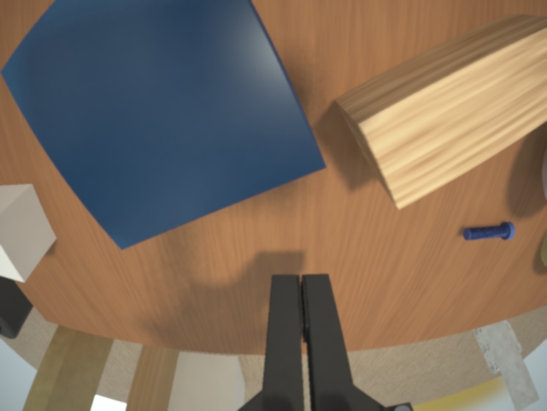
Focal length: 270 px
Estimate the distance from the camera to the surface at (358,241). Answer: Roughly 111 mm from the viewpoint.
Could you figure out which of the bolt near (491,232) and the block near (451,105) is farther away? Answer: It's the bolt.
Where along the depth axis is the cube near (22,231), counting from the camera? Answer: Estimated at 87 mm.
Guess how far the surface at (362,365) is from the lens. Answer: Depth: 1937 mm.
Estimate depth: the surface at (365,230). Answer: Maybe 108 mm.
I want the one farther from the camera, the surface at (225,87) or the surface at (391,278). Answer: It would be the surface at (391,278).
